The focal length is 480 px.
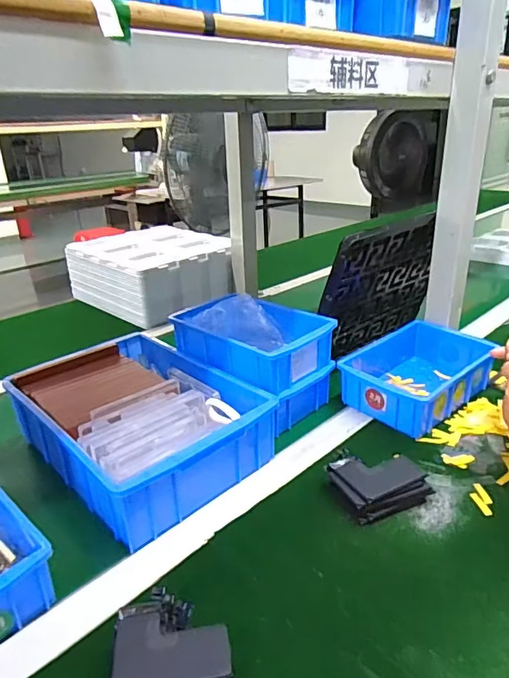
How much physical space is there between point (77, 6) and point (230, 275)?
2.491 feet

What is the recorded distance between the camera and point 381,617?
14.71 inches

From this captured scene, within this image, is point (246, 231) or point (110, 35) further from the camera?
point (246, 231)

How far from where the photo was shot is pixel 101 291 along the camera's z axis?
101.4 cm

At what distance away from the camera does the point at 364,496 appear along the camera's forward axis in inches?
18.00

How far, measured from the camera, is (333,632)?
369 millimetres

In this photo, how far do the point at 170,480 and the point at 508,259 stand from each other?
3.631ft

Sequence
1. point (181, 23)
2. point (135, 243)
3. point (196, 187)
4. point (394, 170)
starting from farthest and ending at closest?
point (394, 170) > point (196, 187) > point (135, 243) > point (181, 23)

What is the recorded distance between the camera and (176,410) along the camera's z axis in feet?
1.713

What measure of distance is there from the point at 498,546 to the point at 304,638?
0.200 m

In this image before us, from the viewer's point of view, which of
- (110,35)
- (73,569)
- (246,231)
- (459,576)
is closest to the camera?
(110,35)

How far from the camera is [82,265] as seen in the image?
102.0cm

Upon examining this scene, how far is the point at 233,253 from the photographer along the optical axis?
3.334 feet

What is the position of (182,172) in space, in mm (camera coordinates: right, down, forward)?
(-218, -505, 1462)

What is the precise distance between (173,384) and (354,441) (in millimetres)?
227

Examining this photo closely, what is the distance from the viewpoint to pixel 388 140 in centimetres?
181.6

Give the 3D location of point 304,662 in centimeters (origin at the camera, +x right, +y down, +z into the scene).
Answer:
(3.6, 23.6, 35.2)

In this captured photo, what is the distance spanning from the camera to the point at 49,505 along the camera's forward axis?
58.2cm

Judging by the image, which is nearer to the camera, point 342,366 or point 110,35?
point 110,35

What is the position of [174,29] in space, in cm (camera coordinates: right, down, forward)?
(-5.6, -21.9, 34.0)

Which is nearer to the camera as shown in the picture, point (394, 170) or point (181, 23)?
point (181, 23)

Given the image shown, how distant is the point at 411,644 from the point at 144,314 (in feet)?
2.312

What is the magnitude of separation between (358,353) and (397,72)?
0.345 m
